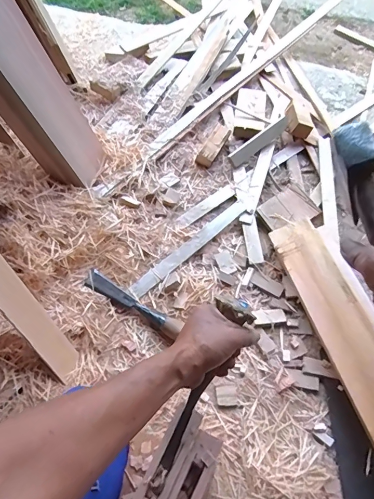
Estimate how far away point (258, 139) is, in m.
0.966
